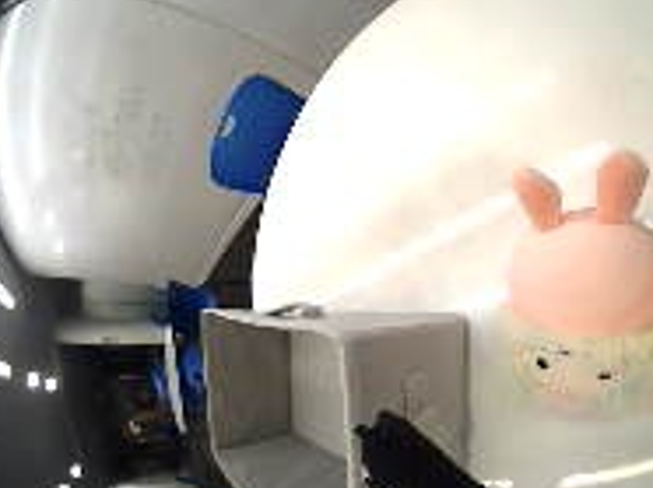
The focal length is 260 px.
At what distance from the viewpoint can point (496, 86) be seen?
226 millimetres

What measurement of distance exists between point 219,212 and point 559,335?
314.8cm

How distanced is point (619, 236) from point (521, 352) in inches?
3.72

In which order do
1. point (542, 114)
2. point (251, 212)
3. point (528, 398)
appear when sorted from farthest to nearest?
point (251, 212)
point (542, 114)
point (528, 398)

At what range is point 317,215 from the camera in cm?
45.7

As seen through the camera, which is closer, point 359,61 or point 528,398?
point 528,398

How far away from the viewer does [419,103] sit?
0.313 metres

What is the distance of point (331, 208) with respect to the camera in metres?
0.428

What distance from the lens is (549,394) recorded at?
0.357 ft

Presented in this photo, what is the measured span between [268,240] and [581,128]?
570 mm

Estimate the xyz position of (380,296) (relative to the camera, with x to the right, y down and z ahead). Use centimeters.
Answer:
(6.6, 6.5, 32.0)

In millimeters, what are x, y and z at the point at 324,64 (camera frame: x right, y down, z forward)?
(-67, -1161, 1574)

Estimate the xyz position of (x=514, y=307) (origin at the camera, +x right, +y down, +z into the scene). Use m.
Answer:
(0.120, 0.040, 0.139)

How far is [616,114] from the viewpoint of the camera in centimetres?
12.5

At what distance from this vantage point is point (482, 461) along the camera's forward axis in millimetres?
175

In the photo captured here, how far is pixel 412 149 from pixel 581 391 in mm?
306

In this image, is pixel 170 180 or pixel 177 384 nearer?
pixel 177 384

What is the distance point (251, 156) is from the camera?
941 mm

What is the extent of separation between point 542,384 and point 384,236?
0.802ft

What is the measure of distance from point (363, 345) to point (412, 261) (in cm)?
17.8

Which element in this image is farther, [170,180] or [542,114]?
[170,180]

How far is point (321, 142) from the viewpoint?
0.491 metres

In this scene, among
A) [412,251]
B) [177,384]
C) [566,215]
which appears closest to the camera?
[566,215]
